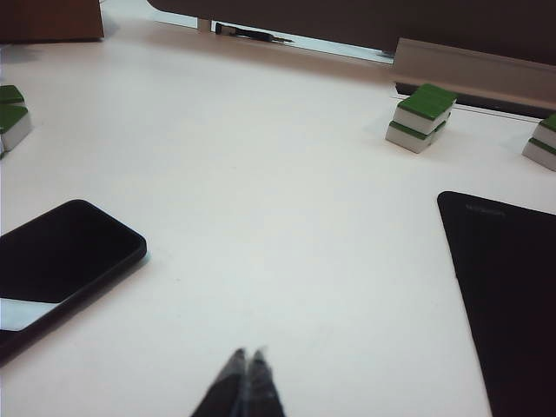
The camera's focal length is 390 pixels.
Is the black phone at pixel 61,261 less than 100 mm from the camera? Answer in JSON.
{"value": false}

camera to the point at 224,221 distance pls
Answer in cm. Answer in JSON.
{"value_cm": 31.0}

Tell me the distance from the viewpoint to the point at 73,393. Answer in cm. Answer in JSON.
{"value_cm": 19.5}

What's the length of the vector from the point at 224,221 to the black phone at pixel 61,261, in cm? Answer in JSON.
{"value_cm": 11.4}

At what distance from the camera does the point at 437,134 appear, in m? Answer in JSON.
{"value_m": 0.473}

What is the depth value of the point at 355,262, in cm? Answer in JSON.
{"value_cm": 29.5}

